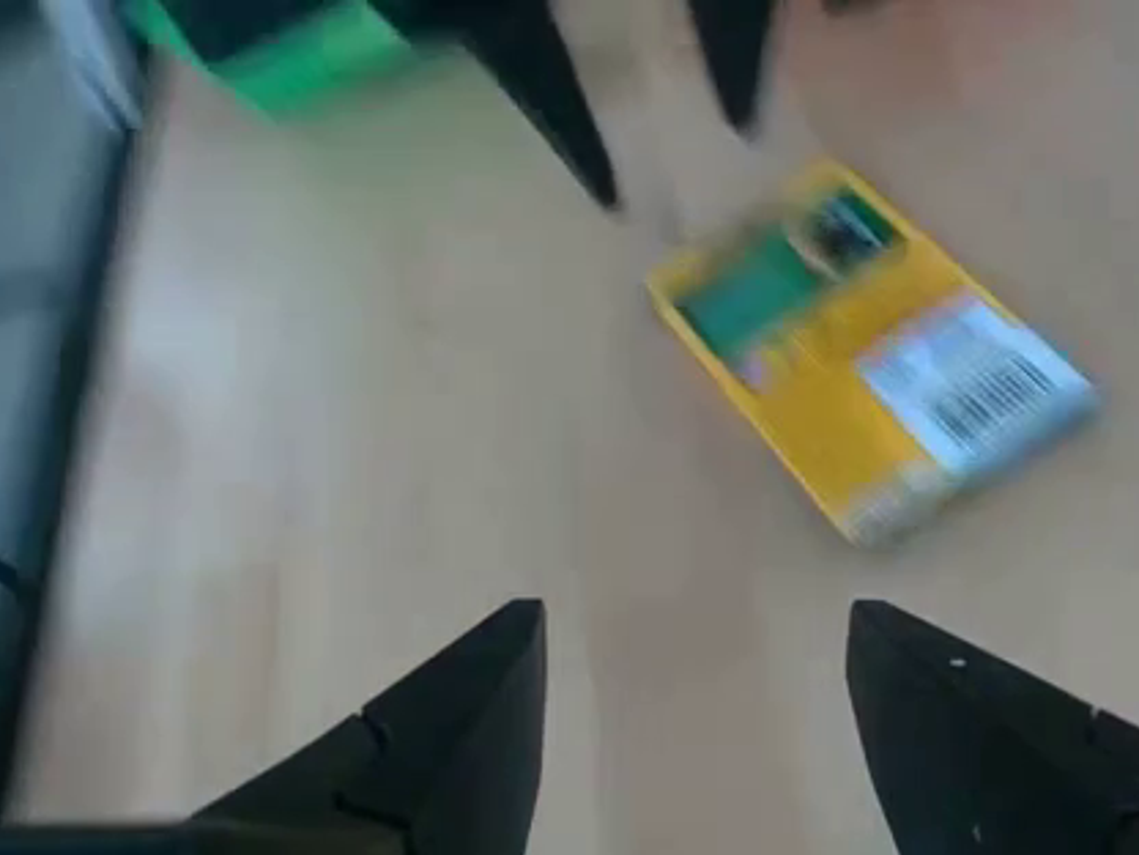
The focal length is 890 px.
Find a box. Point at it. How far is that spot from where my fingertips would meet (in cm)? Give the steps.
Where the fingertips would meet: pixel (712, 639), depth ≈ 10.9 cm
Box: pixel (899, 387), depth ≈ 23.1 cm
Ahead = object depth − fingertip depth = 23.1 − 10.9 = 12.2 cm
Right of the fingertips ≈ 6.1 cm
Down from the fingertips ≈ -4.5 cm
Straight-line distance = √(ahead² + right² + down²) = √(12.2² + 6.1² + (-4.5)²) = 14.4 cm
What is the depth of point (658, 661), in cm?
22.6
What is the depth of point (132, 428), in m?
0.326
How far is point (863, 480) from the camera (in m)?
0.225
